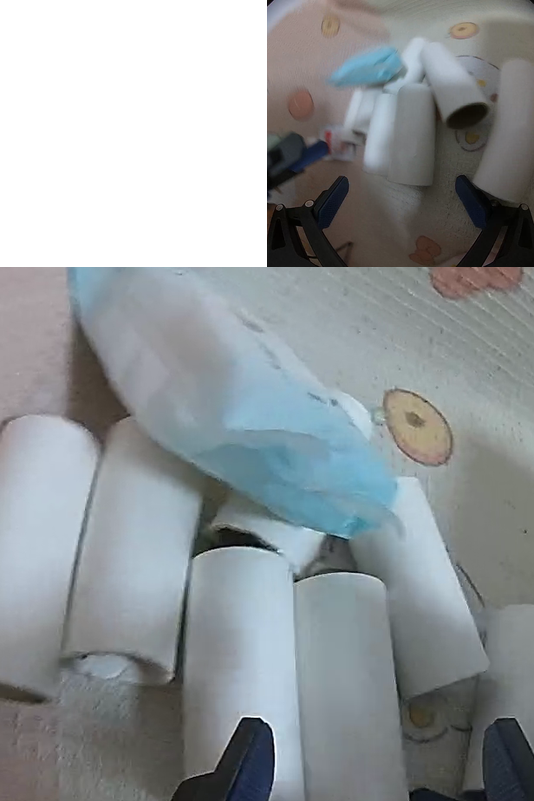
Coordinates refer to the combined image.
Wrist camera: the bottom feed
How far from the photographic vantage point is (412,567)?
0.702 feet

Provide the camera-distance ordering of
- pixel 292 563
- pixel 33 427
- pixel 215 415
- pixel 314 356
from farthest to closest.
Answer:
pixel 314 356 > pixel 292 563 > pixel 33 427 > pixel 215 415

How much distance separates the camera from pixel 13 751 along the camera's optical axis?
0.157 meters

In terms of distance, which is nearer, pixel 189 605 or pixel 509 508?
pixel 189 605

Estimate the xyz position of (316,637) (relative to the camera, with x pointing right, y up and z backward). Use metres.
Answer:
(0.018, -0.037, -0.189)

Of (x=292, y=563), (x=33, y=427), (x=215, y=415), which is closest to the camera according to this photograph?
(x=215, y=415)

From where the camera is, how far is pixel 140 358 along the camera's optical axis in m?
0.176

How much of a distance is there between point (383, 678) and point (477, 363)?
0.230 meters

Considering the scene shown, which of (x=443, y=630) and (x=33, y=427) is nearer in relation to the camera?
(x=33, y=427)

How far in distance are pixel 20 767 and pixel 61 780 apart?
0.015 meters

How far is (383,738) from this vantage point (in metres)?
0.176

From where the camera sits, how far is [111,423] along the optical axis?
21.0 cm

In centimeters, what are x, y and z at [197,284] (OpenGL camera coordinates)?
(-3.0, 9.4, -18.6)

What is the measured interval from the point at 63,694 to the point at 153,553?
6.0 cm

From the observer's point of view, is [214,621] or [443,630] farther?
[443,630]

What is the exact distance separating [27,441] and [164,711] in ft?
0.347

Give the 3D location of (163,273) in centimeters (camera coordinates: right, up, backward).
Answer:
(-4.4, 10.0, -18.6)

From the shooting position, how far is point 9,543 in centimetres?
15.5

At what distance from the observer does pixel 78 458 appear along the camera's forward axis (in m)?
0.177

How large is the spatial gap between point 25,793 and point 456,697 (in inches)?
7.46

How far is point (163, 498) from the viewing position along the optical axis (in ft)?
0.599

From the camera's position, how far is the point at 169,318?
17.3cm

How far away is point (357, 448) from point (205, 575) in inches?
2.66
